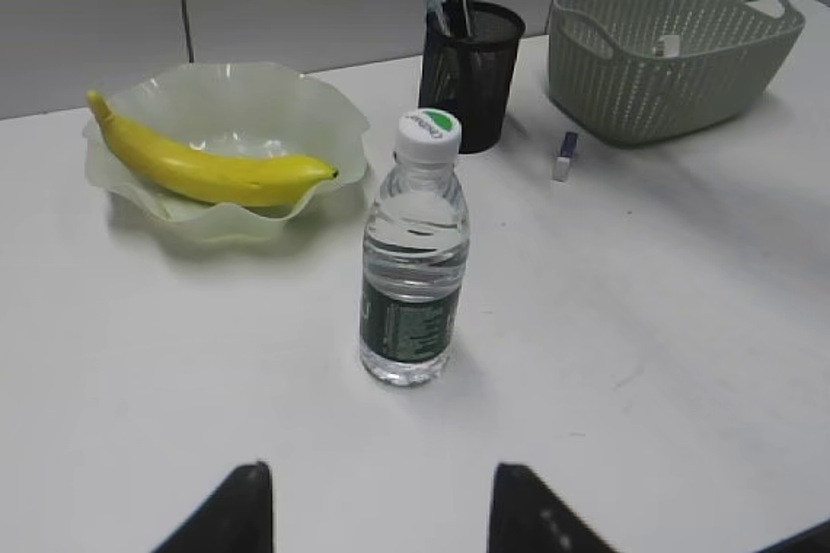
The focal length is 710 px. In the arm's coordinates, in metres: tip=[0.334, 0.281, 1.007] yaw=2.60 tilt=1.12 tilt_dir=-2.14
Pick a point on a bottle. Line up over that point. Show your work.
Bottle: at (411, 262)
Where the gripper would land: below the image
Gap right in the image ≈ 0.030 m
Gap up in the image ≈ 0.222 m
Image right, in the arm's axes = (cos(yaw), sin(yaw)) = (cos(2.60), sin(2.60)) = (-0.857, 0.516)
Image up, in the arm's axes = (-sin(yaw), cos(yaw)) = (-0.516, -0.857)
Move = gap right * image right + gap up * image up = 0.030 * (-0.857, 0.516) + 0.222 * (-0.516, -0.857) = (-0.140, -0.175) m
Target = tip + move = (0.334, 0.281) + (-0.140, -0.175) = (0.194, 0.106) m
Length of the move = sqrt((-0.140)^2 + (-0.175)^2) = 0.224 m
Lined up to begin with (within 0.02 m)? 0.224 >= 0.02, so no
